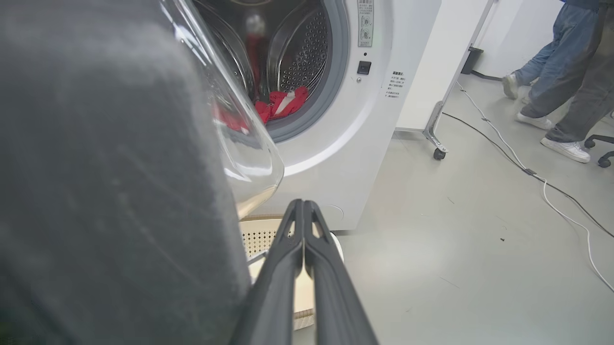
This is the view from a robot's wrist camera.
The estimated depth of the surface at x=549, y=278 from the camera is 0.638m.
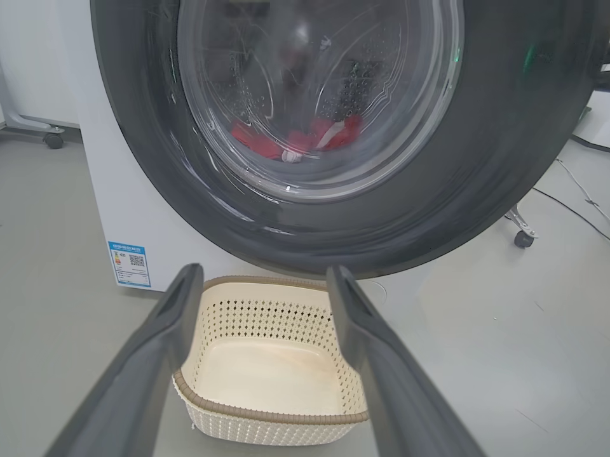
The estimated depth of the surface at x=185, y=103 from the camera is 0.376m.
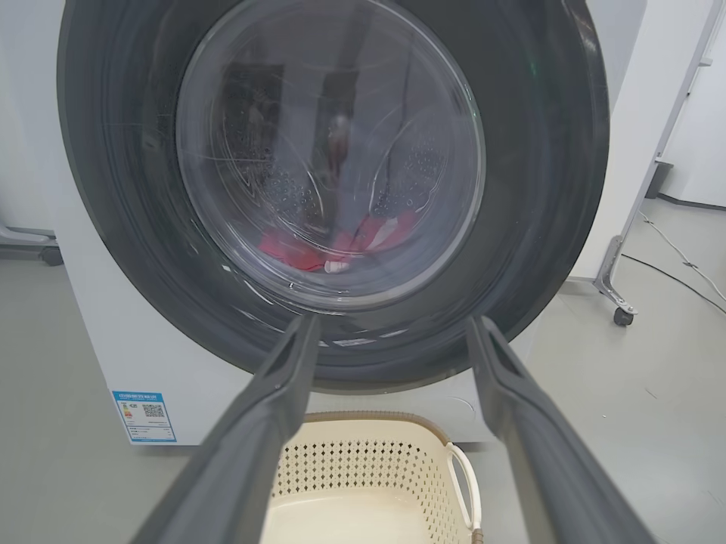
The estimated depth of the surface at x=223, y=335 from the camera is 0.422m.
